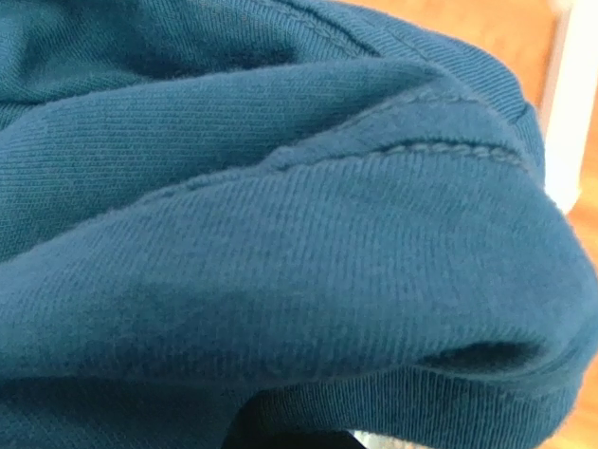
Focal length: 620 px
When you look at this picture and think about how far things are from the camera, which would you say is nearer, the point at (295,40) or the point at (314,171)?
point at (314,171)

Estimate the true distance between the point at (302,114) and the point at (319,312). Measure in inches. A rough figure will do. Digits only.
1

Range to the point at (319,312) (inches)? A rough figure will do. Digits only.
3

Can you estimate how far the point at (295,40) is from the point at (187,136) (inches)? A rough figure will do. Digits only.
1

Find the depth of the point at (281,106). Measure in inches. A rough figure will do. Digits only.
3

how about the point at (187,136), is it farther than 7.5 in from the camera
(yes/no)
no

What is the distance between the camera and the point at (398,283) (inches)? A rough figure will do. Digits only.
3

